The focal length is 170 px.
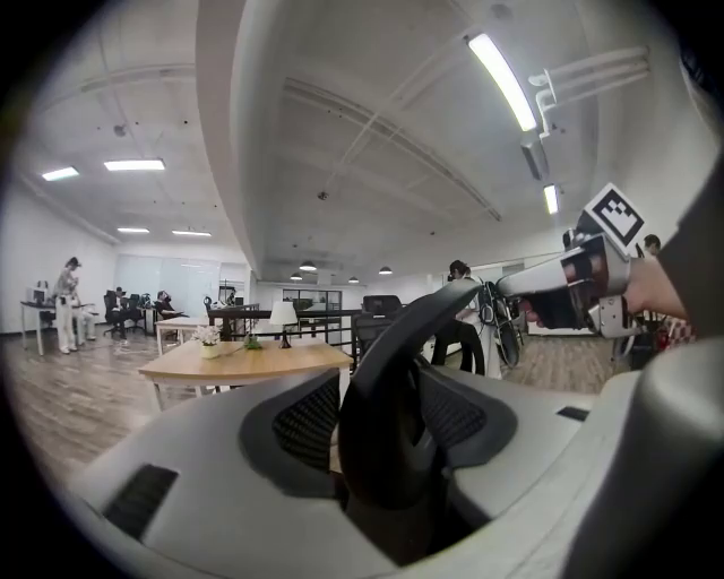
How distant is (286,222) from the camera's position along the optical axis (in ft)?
14.188

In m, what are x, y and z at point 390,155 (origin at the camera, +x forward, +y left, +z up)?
(2.372, -0.324, 2.124)

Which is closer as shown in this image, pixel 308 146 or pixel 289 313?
pixel 289 313

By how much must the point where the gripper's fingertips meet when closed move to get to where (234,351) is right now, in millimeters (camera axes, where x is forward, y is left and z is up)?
(835, 945, -401)

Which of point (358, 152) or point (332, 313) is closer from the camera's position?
point (332, 313)

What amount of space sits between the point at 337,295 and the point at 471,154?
5511 millimetres

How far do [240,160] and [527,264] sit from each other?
578.5cm

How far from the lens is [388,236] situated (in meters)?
5.622

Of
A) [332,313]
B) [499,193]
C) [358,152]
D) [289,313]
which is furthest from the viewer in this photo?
[499,193]

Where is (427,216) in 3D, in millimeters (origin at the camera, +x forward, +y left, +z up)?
(4367, -1541, 1896)

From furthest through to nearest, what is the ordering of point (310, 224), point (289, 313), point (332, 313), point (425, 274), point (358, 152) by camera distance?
point (425, 274), point (310, 224), point (358, 152), point (332, 313), point (289, 313)

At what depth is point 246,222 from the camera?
1963mm

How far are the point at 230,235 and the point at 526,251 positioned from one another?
8.321 m

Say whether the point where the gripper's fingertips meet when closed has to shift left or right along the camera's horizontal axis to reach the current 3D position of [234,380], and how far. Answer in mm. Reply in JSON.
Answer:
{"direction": "left", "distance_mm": 674}

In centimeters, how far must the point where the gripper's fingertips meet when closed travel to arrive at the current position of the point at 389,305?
122.8

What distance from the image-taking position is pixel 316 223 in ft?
14.882

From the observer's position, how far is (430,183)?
302.8cm

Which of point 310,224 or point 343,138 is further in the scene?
point 310,224

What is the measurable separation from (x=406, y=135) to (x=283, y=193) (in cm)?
270.8

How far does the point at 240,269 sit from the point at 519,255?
26.301 feet

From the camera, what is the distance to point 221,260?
4.163 meters

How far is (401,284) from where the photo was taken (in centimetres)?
621.2

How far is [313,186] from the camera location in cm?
305.2

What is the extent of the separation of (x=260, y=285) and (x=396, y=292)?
4971mm

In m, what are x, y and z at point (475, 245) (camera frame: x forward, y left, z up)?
(4.535, -3.112, 1.174)

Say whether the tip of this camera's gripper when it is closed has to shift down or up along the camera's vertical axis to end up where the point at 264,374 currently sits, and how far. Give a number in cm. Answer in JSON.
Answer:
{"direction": "down", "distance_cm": 40.0}

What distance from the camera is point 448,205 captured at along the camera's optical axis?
3.763m
